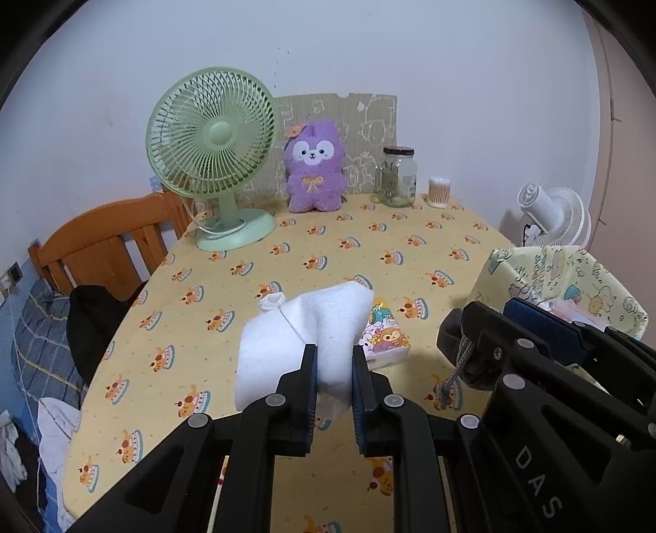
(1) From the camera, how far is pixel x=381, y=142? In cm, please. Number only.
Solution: 57.4
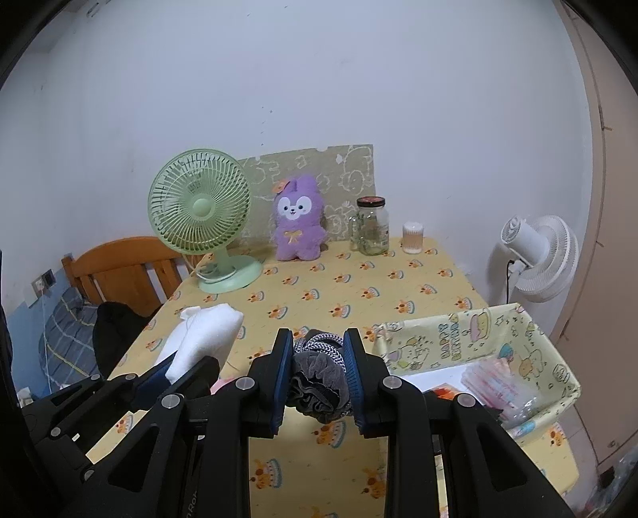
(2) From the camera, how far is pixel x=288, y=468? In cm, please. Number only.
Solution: 20.1
